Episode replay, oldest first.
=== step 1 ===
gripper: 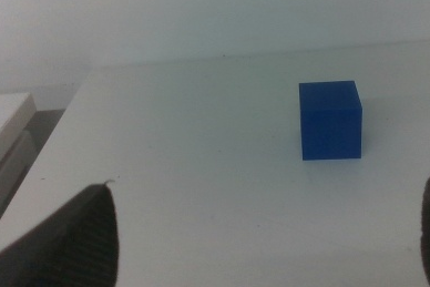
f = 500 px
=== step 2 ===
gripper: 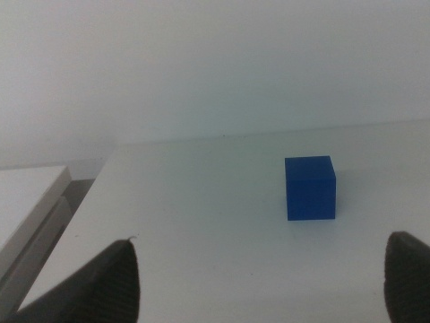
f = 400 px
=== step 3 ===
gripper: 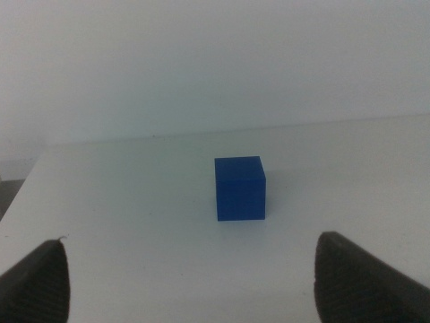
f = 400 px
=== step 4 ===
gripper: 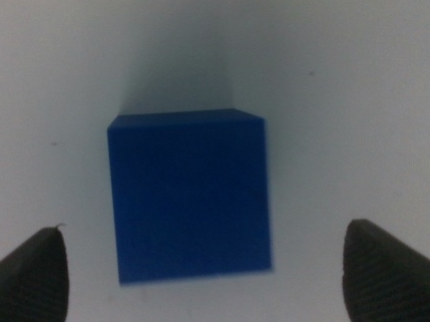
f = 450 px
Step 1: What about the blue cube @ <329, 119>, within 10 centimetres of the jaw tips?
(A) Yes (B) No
B
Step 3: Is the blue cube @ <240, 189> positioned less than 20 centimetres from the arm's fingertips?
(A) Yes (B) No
B
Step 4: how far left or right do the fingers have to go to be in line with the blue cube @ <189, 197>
0.5 centimetres to the left
